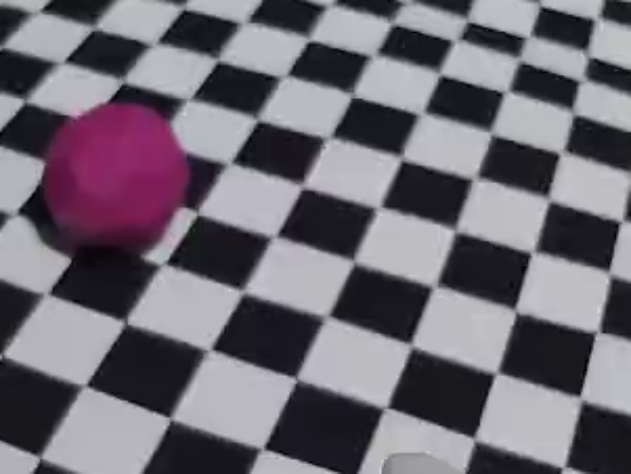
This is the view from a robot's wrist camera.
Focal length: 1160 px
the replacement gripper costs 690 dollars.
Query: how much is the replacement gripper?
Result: 690 dollars
Query: what's the real distance pixel x=338, y=208 to the pink ball at x=116, y=177
Measure in cm. Digits only.
Result: 6.2
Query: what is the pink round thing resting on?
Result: the black and white checkered surface
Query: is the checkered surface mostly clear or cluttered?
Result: it's mostly clear, with very little on it.
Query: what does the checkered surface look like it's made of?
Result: it's hard to be sure, but it looks like smooth tile or a printed sheet.
